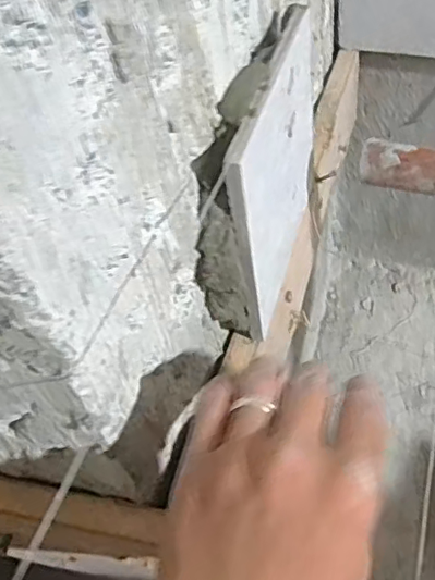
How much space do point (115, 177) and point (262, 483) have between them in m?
0.122

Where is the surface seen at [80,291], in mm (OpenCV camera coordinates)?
(-48, -1, 225)

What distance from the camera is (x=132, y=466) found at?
0.308 meters

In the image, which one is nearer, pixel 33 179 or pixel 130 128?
pixel 33 179

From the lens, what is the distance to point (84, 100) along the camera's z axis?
0.201 meters

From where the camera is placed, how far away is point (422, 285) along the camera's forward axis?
33.41 inches

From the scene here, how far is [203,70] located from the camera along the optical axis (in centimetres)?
27.2

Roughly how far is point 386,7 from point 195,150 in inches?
14.04

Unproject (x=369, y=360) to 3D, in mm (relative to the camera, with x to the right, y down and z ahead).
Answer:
(204, 94, 809)

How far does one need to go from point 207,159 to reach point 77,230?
10.2 centimetres

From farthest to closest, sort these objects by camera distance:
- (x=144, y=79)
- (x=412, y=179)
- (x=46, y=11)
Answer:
(x=412, y=179) > (x=144, y=79) > (x=46, y=11)

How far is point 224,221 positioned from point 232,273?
29 millimetres

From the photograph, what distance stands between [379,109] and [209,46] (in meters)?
0.429

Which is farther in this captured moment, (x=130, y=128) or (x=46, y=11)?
(x=130, y=128)

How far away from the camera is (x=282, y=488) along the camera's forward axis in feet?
0.709

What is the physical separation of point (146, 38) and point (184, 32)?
0.033 meters

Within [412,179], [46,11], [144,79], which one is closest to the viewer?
[46,11]

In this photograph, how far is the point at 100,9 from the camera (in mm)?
195

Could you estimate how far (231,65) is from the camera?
307mm

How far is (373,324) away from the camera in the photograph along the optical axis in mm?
824

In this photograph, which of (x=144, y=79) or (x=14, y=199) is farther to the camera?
(x=144, y=79)

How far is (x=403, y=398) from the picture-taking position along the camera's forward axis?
2.531ft

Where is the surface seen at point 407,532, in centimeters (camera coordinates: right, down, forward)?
(20.5, 25.9, 66.3)
